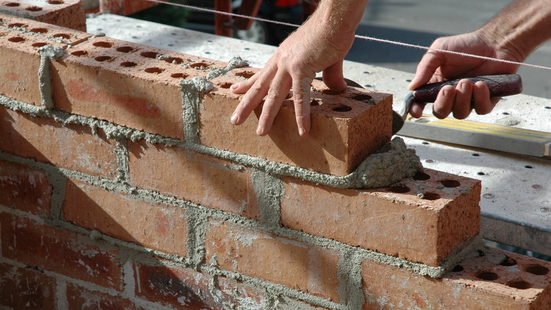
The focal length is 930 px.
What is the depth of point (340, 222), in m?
1.091
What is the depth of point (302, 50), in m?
1.081
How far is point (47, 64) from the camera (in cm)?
121.4
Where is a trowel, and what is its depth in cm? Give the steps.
Pixel: (434, 88)
Opposite edges: (393, 111), (520, 77)
Size in pixels = √((520 - 393)² + (111 - 77)²) = 131 px
Physical size ≈ 18.5 cm
Depth = focal length · physical size / size in pixels = 930 · 18.5 / 131 = 131.3 cm
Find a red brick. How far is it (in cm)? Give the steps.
Pixel: (390, 215)
Opposite edges: (281, 211), (479, 218)
Size in pixels = √((479 - 281)² + (218 - 211)²) = 198 px
Physical size ≈ 23.0 cm
Depth = focal length · physical size / size in pixels = 930 · 23.0 / 198 = 108.0 cm
